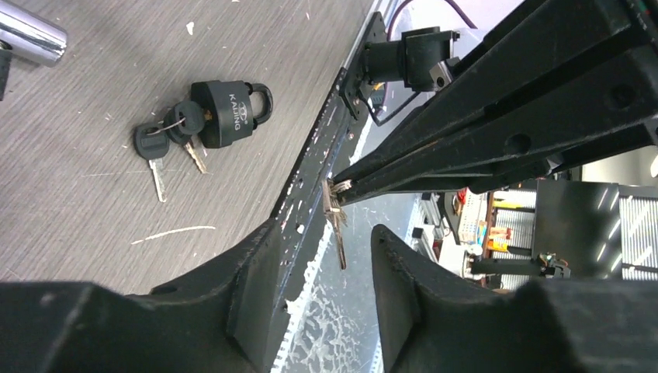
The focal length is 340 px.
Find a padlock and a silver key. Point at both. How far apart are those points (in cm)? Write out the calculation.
Padlock: at (220, 96), depth ≈ 28.1 cm
Silver key: at (156, 165), depth ≈ 26.6 cm
Difference in the image plane ≈ 7.5 cm
Depth difference = 28.1 - 26.6 = 1.5 cm
Distance = √(difference in the image plane² + depth difference²) = √(7.5² + 1.5²) = 7.6 cm
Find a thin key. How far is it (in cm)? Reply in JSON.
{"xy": [151, 143], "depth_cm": 25.7}
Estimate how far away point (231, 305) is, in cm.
7.7
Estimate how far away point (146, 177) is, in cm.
26.1
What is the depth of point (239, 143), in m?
0.341
